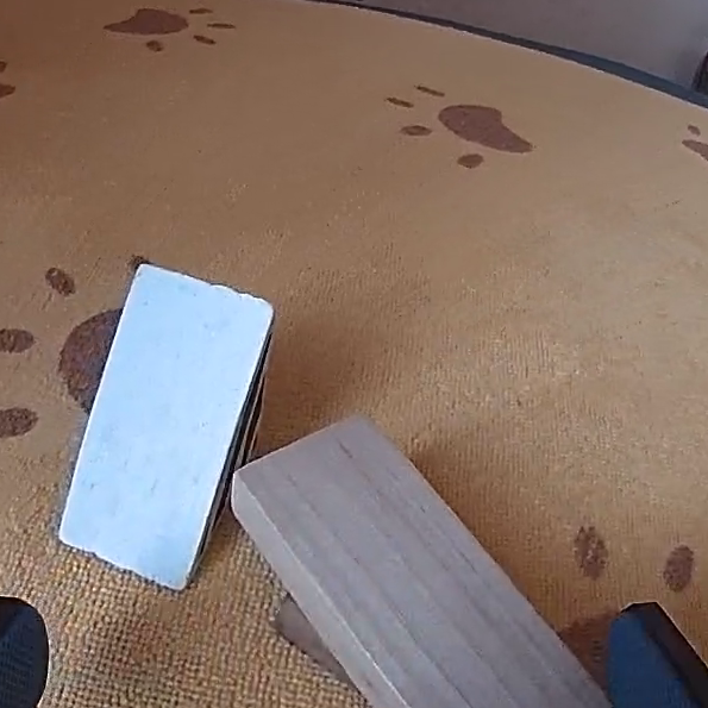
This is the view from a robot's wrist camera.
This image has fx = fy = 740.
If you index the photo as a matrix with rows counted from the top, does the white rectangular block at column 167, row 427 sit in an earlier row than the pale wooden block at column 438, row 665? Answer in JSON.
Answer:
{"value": "yes"}
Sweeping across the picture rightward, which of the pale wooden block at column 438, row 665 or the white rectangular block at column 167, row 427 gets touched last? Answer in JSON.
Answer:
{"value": "the pale wooden block"}
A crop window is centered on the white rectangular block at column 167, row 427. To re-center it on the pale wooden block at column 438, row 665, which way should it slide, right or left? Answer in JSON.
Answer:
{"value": "right"}
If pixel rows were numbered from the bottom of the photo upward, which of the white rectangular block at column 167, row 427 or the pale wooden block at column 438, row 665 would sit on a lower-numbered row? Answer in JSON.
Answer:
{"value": "the pale wooden block"}
